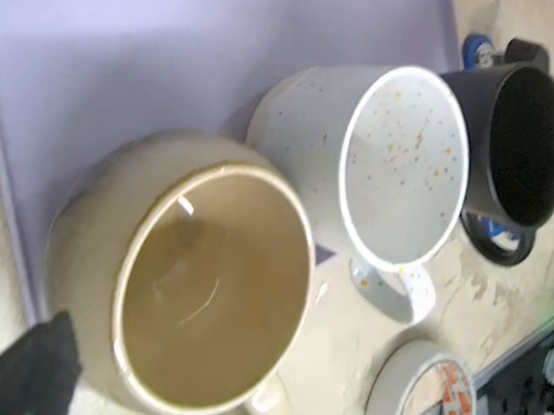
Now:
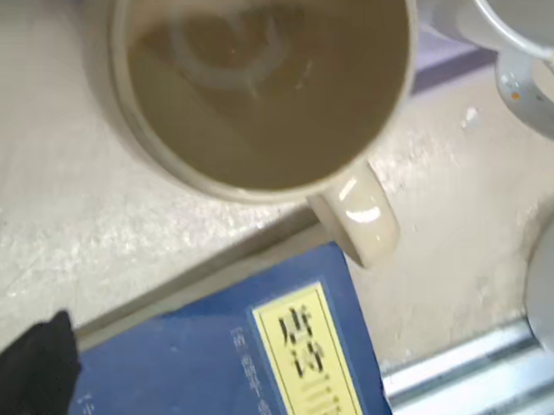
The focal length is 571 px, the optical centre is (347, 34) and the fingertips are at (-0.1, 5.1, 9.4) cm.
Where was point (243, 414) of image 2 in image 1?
out of view
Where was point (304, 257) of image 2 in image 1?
out of view
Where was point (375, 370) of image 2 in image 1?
out of view
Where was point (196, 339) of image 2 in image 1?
out of view
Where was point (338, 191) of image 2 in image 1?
[253, 392]
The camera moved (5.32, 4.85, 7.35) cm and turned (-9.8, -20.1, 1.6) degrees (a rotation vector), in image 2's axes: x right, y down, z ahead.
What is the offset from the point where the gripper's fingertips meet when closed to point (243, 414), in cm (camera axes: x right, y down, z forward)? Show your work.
In image 1: out of view, so can't triangulate
Estimated depth: about 24.0 cm
Right of the camera: about -4.3 cm
Down from the camera: about 15.0 cm
From the fingertips = (right, down, depth) - fingertips = (-4.3, 15.0, 24.0) - (-0.1, 5.1, 9.4) = (-4.2, 9.9, 14.6) cm
If I closed now, would that point be between the fingertips? no
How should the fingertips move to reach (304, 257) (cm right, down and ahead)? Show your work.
In image 1: out of view, so can't triangulate
Estimated depth: about 23.9 cm
Right of the camera: about -1.8 cm
Down from the camera: about 8.7 cm
From the fingertips = (right, down, depth) - fingertips = (-1.8, 8.7, 23.9) - (-0.1, 5.1, 9.4) = (-1.7, 3.6, 14.5) cm
If I closed now, would that point be between the fingertips? no
